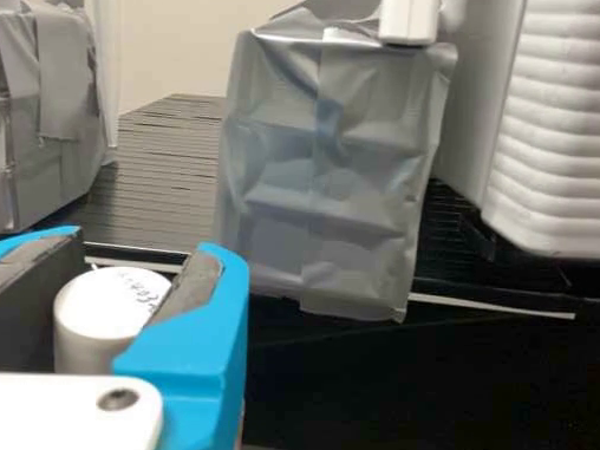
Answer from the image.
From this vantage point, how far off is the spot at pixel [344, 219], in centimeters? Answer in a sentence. The camera is 22.3 centimetres from the spot at pixel [344, 219].
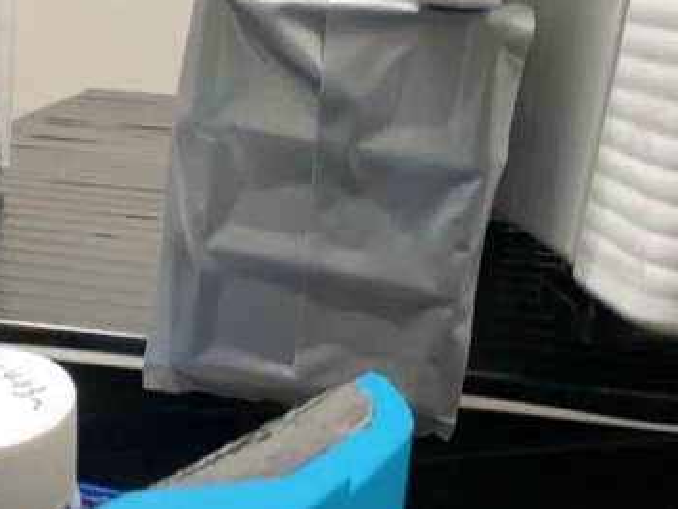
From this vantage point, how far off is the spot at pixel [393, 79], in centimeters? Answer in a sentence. The camera is 21.4 centimetres from the spot at pixel [393, 79].
